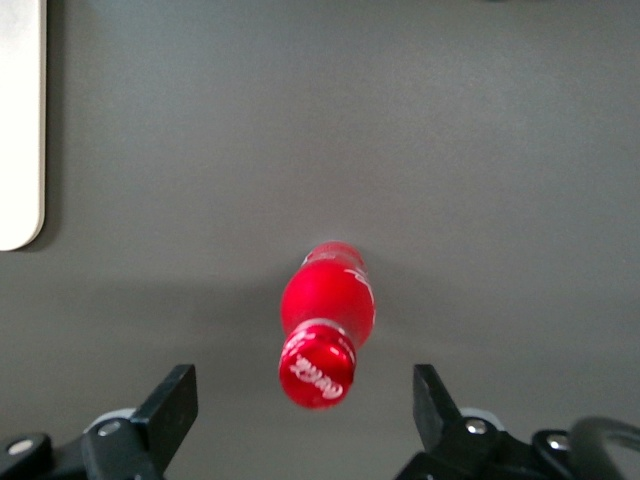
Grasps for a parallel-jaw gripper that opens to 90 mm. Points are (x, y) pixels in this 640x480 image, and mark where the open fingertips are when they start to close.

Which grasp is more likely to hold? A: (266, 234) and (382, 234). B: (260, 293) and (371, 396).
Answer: B

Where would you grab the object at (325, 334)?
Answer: [[266, 312], [383, 331]]

